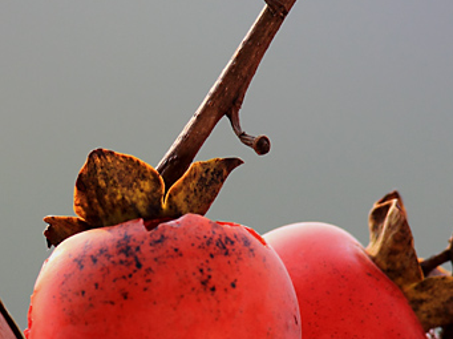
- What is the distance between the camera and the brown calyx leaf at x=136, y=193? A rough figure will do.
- 29 centimeters
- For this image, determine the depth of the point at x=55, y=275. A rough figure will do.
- 29 centimeters
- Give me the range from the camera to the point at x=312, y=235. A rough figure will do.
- 33 centimeters
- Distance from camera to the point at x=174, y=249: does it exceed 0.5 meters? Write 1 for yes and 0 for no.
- 0
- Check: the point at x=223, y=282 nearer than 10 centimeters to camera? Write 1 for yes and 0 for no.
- 0
